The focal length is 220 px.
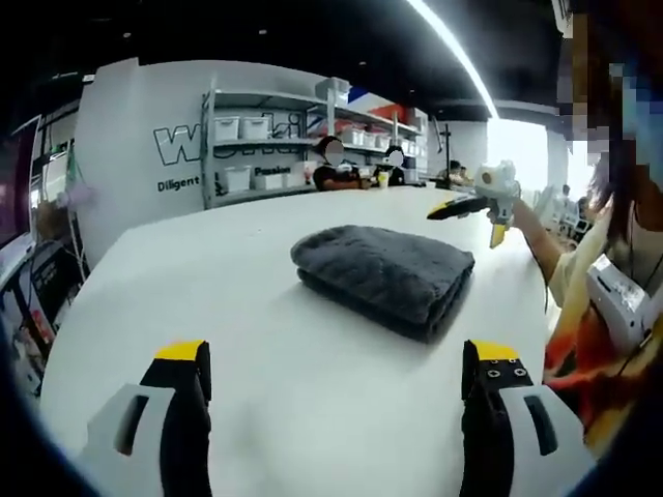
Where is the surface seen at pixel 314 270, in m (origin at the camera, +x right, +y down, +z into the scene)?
(-0.023, 0.024, 0.237)

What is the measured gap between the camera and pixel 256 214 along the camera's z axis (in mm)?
733

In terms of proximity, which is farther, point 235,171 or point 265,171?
point 265,171

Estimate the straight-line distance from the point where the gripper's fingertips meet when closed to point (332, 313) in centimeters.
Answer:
10.5

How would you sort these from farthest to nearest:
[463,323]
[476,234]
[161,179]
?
[161,179], [476,234], [463,323]

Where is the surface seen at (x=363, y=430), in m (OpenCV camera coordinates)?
(0.018, 0.116, 0.103)

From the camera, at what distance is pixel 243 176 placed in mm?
2144

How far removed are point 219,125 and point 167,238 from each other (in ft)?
5.691

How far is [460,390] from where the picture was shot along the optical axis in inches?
4.76

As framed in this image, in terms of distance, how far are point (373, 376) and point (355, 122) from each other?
4255 millimetres

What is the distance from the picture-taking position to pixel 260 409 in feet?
0.380

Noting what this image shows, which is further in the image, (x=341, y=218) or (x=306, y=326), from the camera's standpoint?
(x=341, y=218)

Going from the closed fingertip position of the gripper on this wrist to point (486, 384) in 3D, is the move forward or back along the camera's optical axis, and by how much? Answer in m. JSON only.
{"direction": "back", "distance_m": 0.063}

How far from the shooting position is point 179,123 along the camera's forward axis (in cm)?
175.9

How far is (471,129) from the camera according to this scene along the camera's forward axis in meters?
4.575

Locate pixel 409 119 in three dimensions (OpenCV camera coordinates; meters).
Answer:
(1.887, -3.267, 4.648)

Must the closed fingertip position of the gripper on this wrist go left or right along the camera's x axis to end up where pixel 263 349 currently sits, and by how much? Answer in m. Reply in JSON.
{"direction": "left", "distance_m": 0.061}

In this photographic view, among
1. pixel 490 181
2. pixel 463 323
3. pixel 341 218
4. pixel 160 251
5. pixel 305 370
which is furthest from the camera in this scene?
pixel 341 218

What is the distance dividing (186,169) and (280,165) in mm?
1309

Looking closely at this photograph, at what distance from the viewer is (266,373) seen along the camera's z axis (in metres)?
0.149

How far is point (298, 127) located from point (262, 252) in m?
3.121

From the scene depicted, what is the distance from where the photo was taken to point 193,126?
1895mm

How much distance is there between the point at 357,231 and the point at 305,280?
93mm

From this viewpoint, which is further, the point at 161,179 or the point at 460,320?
the point at 161,179

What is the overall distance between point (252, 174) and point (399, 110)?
4.078m

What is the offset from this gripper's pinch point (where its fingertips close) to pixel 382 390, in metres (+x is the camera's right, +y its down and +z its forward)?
(0.037, 0.054, 0.009)

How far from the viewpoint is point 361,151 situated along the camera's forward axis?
147.39 inches
